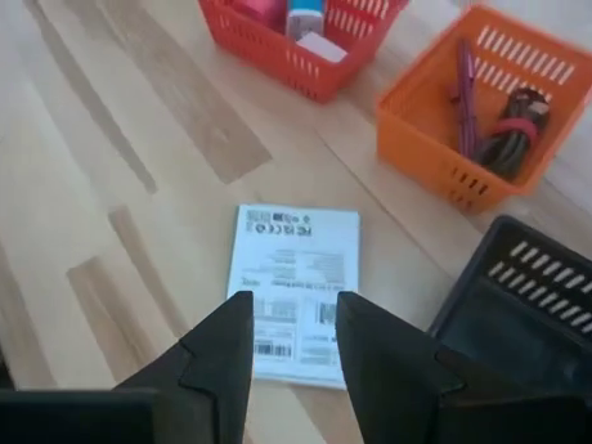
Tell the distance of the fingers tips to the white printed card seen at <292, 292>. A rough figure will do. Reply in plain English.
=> Measured from the fingertips, the white printed card seen at <292, 292> is 154 mm away.
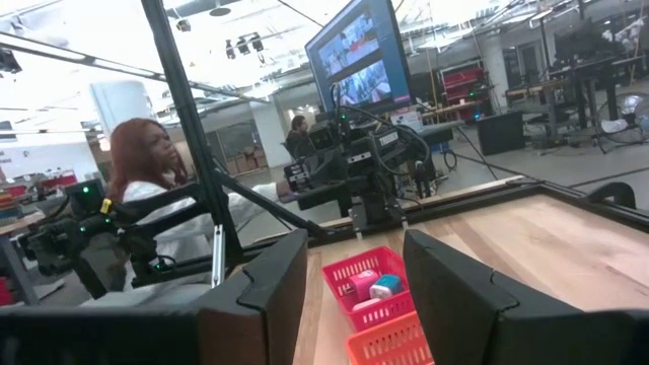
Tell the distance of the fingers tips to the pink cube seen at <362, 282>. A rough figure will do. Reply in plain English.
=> Measured from the fingertips, the pink cube seen at <362, 282> is 406 mm away.
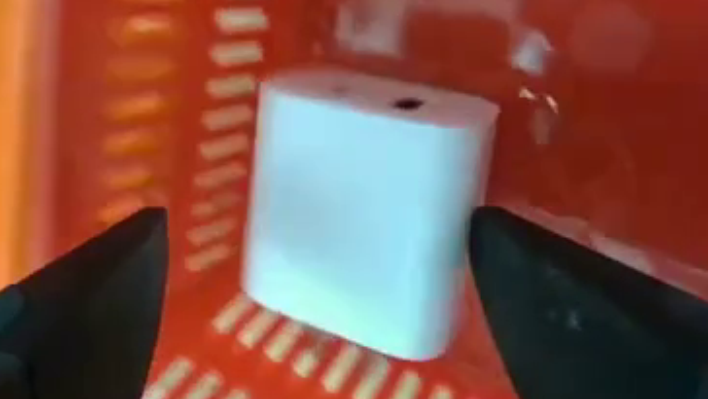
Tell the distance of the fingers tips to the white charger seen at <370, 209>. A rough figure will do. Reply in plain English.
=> Measured from the fingertips, the white charger seen at <370, 209> is 12 mm away.
